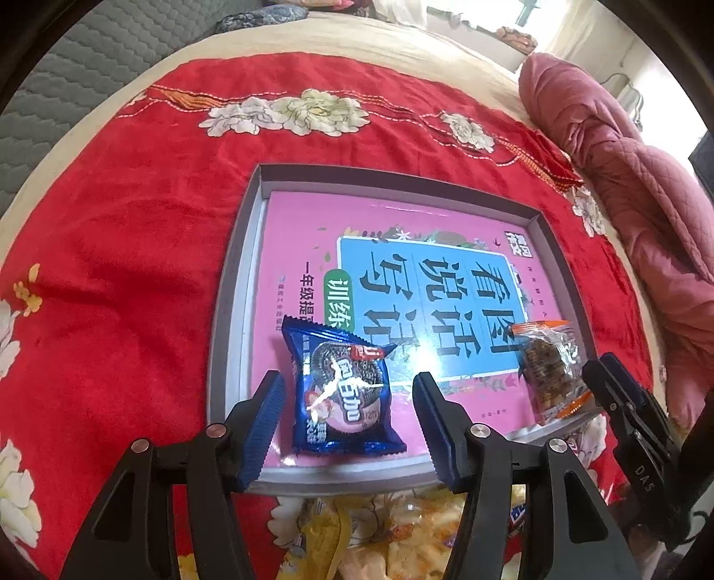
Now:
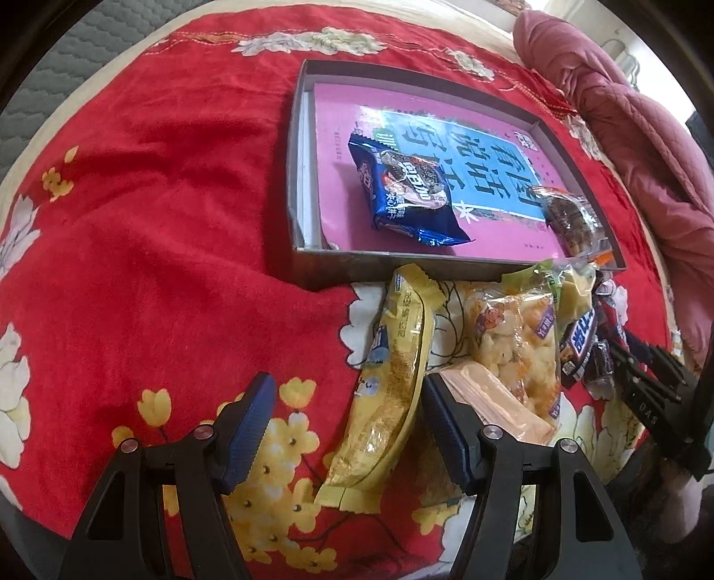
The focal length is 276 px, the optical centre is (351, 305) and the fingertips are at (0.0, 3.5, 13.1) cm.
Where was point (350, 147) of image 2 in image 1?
[284, 333]
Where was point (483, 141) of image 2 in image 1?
[464, 265]
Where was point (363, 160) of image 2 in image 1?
[294, 359]
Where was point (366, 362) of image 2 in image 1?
[290, 550]
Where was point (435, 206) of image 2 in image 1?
[362, 429]
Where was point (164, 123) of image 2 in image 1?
[107, 259]
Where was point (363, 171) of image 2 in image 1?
[293, 373]
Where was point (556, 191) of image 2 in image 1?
[541, 325]
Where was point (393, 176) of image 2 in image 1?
[320, 391]
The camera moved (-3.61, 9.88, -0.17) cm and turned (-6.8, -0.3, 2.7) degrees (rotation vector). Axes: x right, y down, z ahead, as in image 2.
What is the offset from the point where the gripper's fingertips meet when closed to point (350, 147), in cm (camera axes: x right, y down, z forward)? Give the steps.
In image 1: (284, 333)
Lens distortion: too large to triangulate
Estimated depth ≈ 15.2 cm
Right of the camera ≈ 0.0 cm
Down from the camera ≈ -9.9 cm
From the fingertips = (right, down, depth) - fingertips = (0.0, -9.9, 15.2) - (0.0, 3.5, 13.1) = (0.0, -13.4, 2.1) cm
Between the fingers? no
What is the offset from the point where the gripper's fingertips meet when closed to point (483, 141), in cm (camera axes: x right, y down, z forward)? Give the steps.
In image 1: (464, 265)
Lens distortion: too large to triangulate
Estimated depth ≈ 21.6 cm
Right of the camera ≈ 13.2 cm
Down from the camera ≈ -16.3 cm
From the fingertips = (right, down, depth) - fingertips = (13.2, -16.3, 21.6) - (0.0, 3.5, 13.1) = (13.2, -19.8, 8.5) cm
Between the fingers? no
